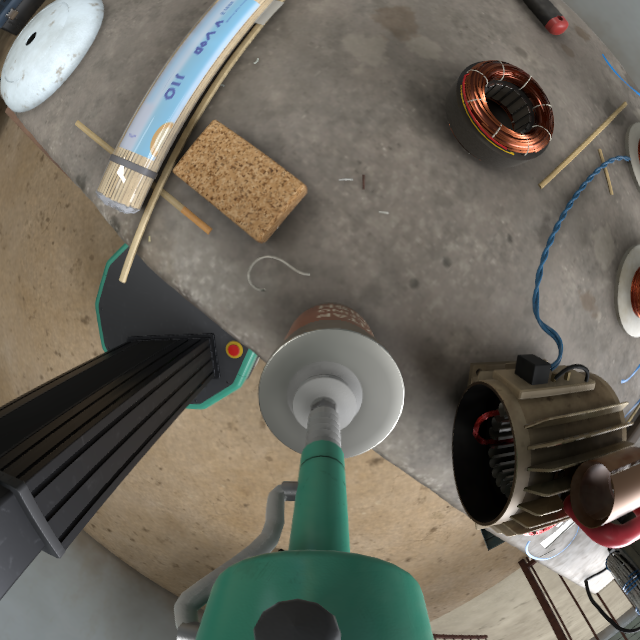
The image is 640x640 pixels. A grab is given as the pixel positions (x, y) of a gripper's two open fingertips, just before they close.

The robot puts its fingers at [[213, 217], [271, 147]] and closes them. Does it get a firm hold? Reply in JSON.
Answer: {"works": true}

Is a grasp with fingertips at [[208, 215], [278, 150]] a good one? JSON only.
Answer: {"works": true}

